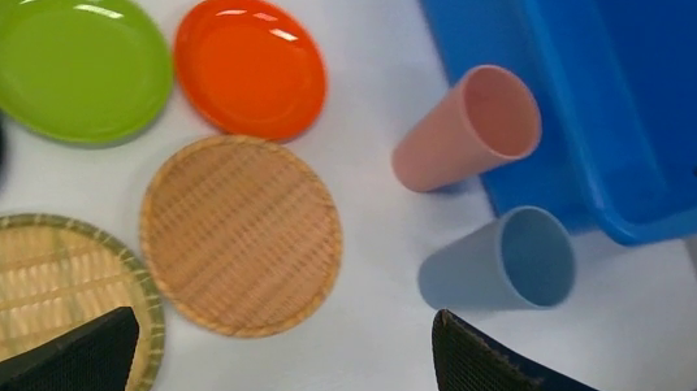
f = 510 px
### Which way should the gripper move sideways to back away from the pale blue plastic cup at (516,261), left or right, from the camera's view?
left

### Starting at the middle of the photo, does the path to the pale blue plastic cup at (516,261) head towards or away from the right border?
towards

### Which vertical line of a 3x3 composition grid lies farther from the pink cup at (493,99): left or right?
left

